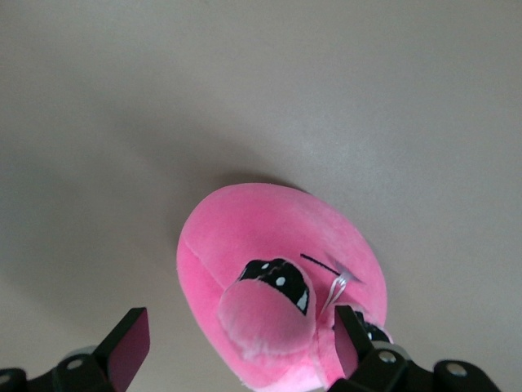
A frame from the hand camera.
the toy at (x=249, y=302) less than 0.9 cm from the end effector fingertips
A. Yes
B. No
-> B. No
